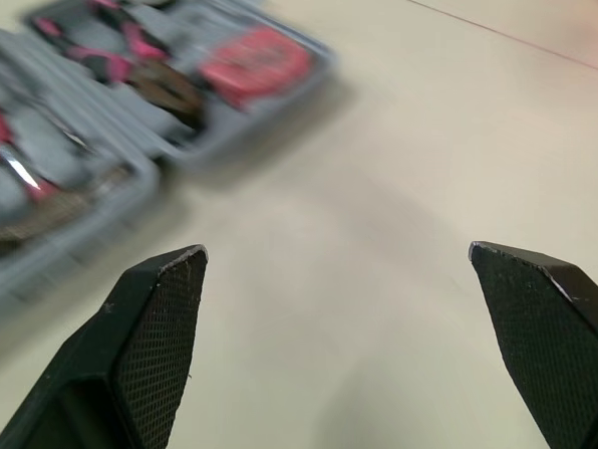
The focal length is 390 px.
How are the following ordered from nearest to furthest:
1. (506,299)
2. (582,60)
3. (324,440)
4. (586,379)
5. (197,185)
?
(586,379)
(506,299)
(324,440)
(197,185)
(582,60)

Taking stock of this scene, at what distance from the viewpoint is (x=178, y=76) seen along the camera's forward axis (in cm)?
24.1

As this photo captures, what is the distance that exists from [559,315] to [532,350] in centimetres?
1.2

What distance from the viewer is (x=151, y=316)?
66 millimetres

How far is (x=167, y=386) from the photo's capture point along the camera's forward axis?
7.2 centimetres

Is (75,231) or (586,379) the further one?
(75,231)

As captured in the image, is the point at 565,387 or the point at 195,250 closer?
the point at 565,387

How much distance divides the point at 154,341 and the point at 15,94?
0.845 feet

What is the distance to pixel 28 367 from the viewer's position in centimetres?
15.5

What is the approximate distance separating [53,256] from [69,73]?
0.138 metres

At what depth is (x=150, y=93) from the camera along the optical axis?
233mm

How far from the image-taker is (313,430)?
136 mm

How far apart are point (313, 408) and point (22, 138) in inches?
8.37

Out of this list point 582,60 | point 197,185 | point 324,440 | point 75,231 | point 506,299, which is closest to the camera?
point 506,299

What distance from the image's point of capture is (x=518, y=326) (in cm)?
8.0

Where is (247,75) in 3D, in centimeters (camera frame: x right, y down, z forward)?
(-3.0, -8.6, 22.7)

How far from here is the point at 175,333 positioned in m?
0.077

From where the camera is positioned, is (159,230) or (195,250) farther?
(159,230)

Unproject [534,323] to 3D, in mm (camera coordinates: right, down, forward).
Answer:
(45, 19, 74)

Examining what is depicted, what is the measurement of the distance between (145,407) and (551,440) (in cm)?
7.1

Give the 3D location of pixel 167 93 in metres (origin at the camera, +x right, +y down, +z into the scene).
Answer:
(-0.077, -0.076, 0.231)

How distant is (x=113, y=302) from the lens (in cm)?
6.6

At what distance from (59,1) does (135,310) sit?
0.319 m
